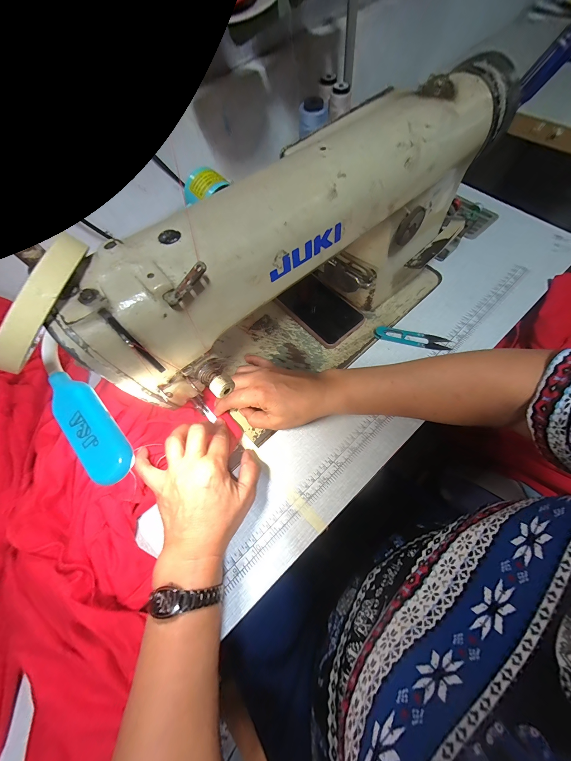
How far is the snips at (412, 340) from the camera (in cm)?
37.0
